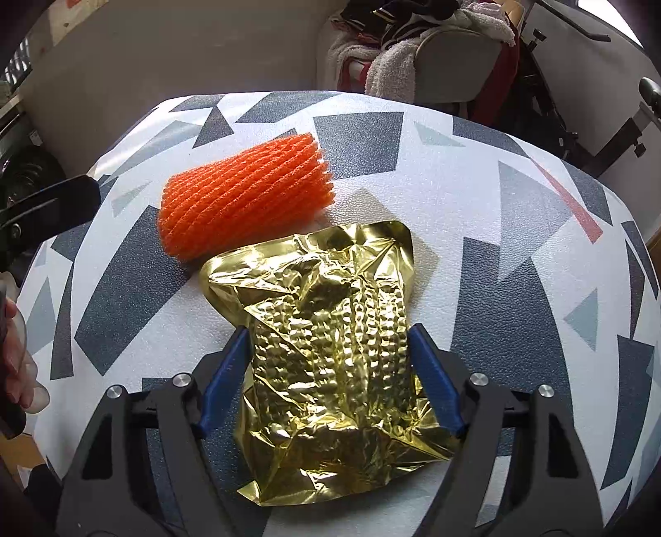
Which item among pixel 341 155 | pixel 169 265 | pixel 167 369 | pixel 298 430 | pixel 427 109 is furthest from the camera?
pixel 427 109

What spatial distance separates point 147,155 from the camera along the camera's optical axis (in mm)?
249

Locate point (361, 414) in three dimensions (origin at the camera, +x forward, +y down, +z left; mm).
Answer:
(88, 59, -12)

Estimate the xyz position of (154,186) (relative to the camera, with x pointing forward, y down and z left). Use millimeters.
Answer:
(210, -81, 184)

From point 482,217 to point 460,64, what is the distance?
0.574 metres

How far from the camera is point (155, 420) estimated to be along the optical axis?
0.056 m

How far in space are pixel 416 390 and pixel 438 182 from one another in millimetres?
162

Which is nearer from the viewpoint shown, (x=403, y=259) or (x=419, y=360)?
(x=419, y=360)

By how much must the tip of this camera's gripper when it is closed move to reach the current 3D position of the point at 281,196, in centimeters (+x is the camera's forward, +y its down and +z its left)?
(1.3, -7.6, 2.9)

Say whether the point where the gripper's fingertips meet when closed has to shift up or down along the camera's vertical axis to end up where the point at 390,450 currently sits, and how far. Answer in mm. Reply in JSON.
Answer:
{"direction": "down", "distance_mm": 39}

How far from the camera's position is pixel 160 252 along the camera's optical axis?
6.44 inches

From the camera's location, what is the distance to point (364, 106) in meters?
0.269

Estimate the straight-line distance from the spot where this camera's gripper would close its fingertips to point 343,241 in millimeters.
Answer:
49

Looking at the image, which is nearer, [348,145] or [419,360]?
[419,360]

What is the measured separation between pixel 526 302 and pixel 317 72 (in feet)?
3.396

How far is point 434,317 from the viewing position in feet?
0.429

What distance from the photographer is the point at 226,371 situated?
8.1 centimetres

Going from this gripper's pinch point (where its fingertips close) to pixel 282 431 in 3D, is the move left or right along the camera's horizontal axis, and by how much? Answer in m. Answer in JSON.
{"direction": "left", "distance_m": 0.020}

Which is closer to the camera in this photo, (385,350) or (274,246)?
(385,350)

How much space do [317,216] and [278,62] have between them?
3.174ft

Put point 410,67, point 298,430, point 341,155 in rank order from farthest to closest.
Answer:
point 410,67, point 341,155, point 298,430

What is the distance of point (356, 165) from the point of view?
202 millimetres

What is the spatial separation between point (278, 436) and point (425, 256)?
0.129 meters

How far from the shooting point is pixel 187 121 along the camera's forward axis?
0.946ft

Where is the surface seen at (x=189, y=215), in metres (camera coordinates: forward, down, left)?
(0.132, -0.029, 0.084)

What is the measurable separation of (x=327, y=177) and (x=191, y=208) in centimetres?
8.5

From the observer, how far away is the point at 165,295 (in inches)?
5.69
